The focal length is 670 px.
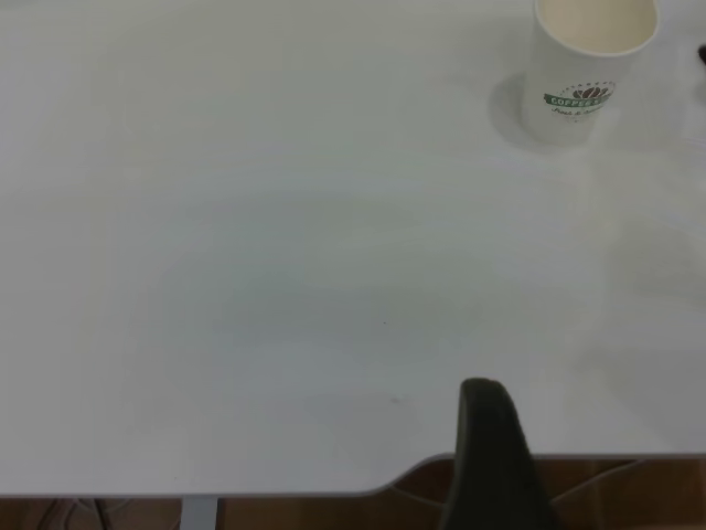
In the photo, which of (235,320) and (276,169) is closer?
(235,320)

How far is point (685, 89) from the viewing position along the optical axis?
0.608 meters

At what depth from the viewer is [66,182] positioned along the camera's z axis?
1.850 ft

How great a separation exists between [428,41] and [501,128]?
116 millimetres

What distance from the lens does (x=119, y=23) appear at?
64.0cm

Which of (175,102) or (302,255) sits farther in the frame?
(175,102)

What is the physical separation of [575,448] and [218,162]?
14.12 inches

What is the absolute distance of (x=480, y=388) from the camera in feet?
0.401

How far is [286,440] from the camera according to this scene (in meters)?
0.473

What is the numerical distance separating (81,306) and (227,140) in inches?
7.19

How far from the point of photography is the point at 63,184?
1.846 feet

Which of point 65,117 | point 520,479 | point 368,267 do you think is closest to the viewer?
point 520,479

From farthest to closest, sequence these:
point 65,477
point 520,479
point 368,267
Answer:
point 368,267
point 65,477
point 520,479

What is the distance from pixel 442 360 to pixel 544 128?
0.218 m

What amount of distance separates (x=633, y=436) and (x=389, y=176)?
27.3 centimetres

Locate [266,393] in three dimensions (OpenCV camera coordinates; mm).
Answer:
(-68, 87, 487)

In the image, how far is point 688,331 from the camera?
0.508 meters

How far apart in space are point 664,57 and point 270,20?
365 millimetres

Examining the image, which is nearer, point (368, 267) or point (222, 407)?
point (222, 407)

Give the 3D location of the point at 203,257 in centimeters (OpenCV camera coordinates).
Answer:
(-12.4, -1.2, 53.4)

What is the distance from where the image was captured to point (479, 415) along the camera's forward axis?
0.108 meters

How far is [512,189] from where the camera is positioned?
56.2cm

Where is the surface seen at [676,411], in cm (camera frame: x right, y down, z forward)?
(22.3, 9.8, 48.2)
